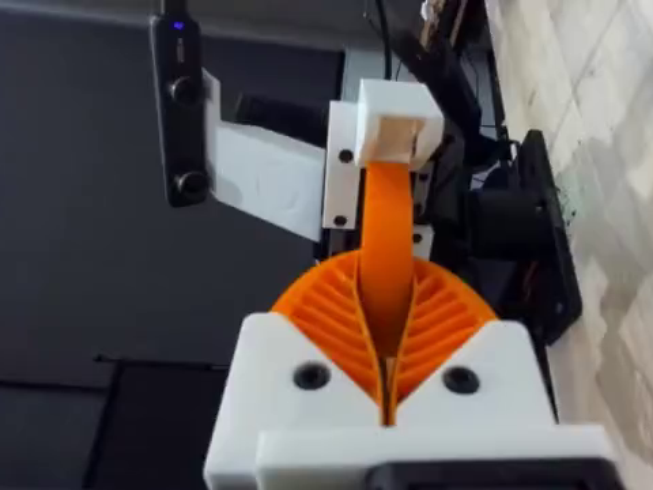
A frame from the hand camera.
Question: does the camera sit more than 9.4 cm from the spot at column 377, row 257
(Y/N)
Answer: Y

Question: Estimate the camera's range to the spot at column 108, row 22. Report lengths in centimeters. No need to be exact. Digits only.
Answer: 330

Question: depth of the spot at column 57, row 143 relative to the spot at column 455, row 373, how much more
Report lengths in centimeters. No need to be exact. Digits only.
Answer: 268

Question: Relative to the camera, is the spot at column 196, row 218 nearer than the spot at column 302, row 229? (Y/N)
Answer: N

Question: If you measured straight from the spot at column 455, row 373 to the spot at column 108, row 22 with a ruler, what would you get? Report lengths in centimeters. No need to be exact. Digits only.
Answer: 378

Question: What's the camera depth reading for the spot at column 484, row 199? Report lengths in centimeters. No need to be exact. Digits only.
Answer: 42

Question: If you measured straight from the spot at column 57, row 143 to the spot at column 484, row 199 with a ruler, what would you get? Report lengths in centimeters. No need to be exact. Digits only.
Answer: 289

